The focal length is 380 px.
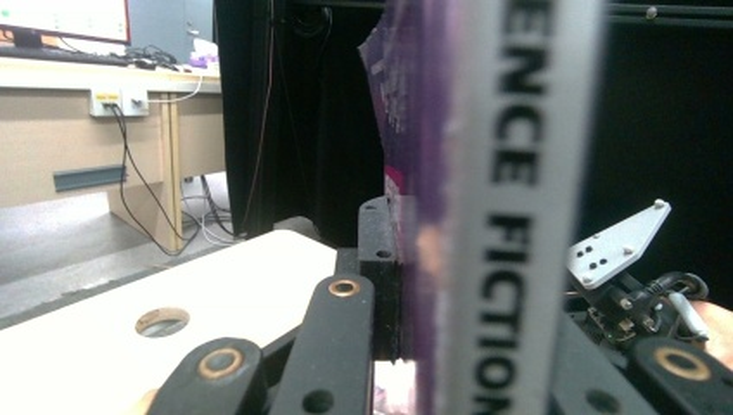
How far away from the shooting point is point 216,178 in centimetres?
184.3

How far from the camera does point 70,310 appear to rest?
1.203 ft

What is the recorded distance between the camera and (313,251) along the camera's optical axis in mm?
547

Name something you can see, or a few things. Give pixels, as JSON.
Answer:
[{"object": "magazine", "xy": [509, 215]}]

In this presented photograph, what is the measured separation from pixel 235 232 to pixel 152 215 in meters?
0.354

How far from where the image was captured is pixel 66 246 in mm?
1503

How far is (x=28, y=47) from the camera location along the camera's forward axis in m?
1.315

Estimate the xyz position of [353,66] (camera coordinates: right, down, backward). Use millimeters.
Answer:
(-47, -517, -1380)

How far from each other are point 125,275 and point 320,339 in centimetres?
161.7

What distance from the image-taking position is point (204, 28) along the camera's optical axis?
13.807 feet

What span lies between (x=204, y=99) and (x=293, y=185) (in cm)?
48.5

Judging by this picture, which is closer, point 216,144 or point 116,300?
point 116,300

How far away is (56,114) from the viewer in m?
1.112

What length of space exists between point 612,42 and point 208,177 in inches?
66.47

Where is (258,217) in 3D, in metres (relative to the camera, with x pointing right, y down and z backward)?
(-0.430, 0.041, -1.492)

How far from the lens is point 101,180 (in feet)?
4.167

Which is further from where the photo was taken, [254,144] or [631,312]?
[254,144]

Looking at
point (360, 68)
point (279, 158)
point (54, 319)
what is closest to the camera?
point (54, 319)
